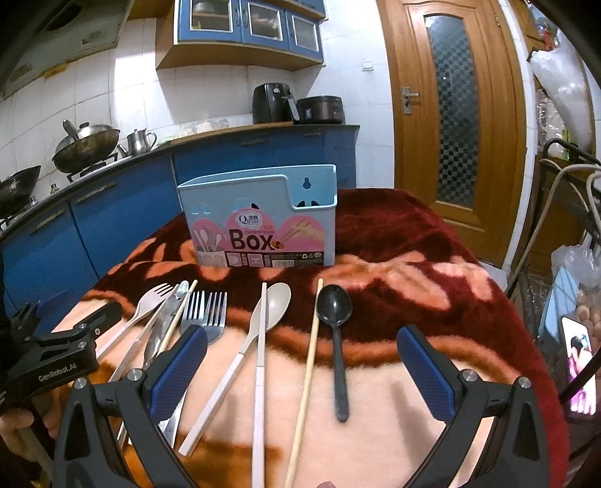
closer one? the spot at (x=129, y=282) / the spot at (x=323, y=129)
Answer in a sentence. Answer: Between the spot at (x=129, y=282) and the spot at (x=323, y=129), the one that comes first in depth is the spot at (x=129, y=282).
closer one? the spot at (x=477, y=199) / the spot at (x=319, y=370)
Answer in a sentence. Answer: Between the spot at (x=477, y=199) and the spot at (x=319, y=370), the one that comes first in depth is the spot at (x=319, y=370).
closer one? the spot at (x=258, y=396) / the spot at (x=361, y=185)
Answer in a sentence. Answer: Between the spot at (x=258, y=396) and the spot at (x=361, y=185), the one that comes first in depth is the spot at (x=258, y=396).
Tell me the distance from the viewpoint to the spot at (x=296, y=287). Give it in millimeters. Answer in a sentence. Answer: The camera is separated from the spot at (x=296, y=287) by 231 millimeters.
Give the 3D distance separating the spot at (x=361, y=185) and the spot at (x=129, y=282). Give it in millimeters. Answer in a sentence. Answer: The real-world distance between the spot at (x=361, y=185) and the spot at (x=129, y=282) is approximately 1585 millimeters.
